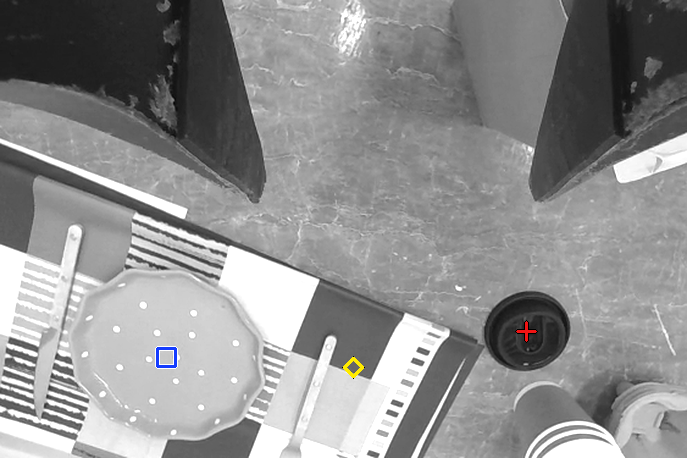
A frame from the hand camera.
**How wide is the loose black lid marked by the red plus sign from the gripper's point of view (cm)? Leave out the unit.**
8.9

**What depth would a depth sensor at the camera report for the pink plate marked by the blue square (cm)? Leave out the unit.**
49.5

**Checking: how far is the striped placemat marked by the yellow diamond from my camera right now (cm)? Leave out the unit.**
51.4

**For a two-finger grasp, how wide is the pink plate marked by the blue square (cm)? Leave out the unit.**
19.5

